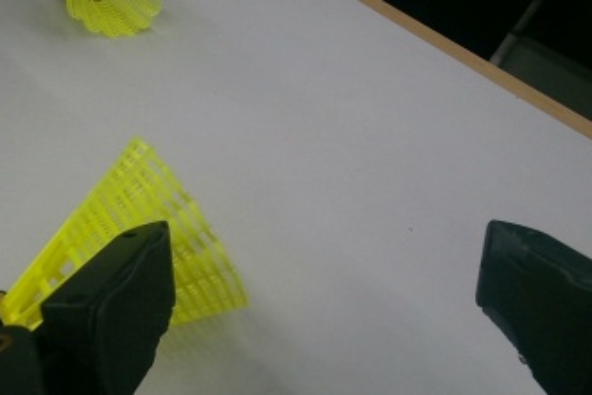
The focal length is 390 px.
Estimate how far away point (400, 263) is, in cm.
18.6
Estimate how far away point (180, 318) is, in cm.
13.7
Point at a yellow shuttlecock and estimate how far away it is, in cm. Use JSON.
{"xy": [117, 18], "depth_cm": 24.6}
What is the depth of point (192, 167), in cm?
19.0
